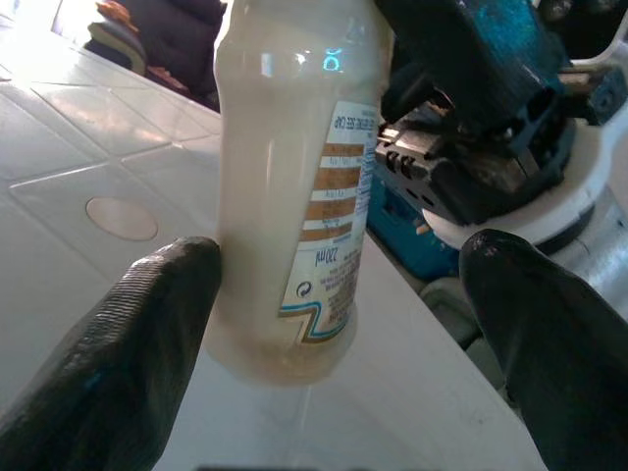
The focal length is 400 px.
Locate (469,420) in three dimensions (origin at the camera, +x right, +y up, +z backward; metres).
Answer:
(0.105, -0.127, -0.270)

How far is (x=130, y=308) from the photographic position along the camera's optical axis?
0.065m

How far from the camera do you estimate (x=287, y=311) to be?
3.96 inches

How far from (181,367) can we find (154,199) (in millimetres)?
246

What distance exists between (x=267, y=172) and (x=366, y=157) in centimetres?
2.7

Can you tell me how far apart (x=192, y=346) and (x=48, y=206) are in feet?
0.658

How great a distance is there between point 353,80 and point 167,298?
0.060 m

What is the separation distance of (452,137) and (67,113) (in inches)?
13.21

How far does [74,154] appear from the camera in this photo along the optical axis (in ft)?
0.944

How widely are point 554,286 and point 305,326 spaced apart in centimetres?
5.8

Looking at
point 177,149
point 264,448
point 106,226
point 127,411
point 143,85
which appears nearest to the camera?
point 127,411

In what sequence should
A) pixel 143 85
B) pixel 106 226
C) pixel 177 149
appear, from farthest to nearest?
pixel 143 85 → pixel 177 149 → pixel 106 226

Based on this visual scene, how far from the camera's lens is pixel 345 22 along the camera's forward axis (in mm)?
83

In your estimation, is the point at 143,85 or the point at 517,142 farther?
the point at 143,85

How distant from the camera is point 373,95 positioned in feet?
0.310

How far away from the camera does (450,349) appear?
0.347m

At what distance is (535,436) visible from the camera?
0.239ft

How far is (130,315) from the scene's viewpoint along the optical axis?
0.208ft

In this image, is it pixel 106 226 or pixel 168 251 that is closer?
pixel 168 251

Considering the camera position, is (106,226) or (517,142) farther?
(106,226)

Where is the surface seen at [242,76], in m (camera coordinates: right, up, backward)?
(-0.015, 0.033, -0.083)

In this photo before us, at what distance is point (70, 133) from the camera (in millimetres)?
308

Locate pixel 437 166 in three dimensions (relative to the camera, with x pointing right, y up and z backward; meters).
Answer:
(0.037, 0.021, -0.123)
